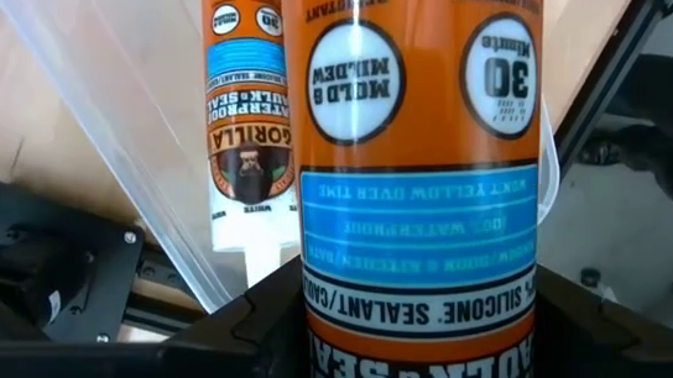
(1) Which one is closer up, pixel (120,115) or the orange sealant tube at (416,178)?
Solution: That's the orange sealant tube at (416,178).
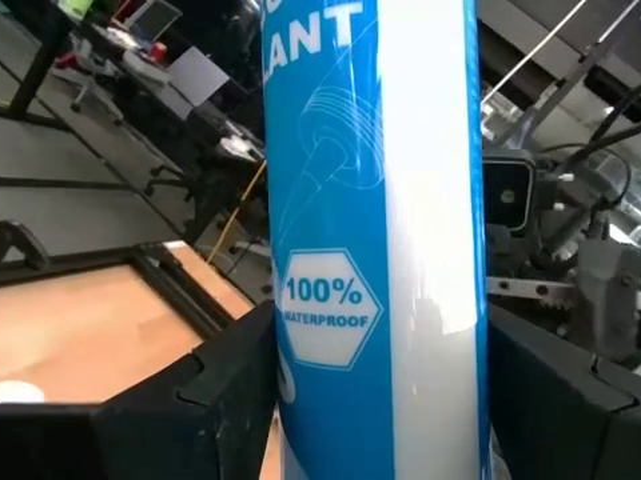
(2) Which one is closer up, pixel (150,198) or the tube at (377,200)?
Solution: That's the tube at (377,200).
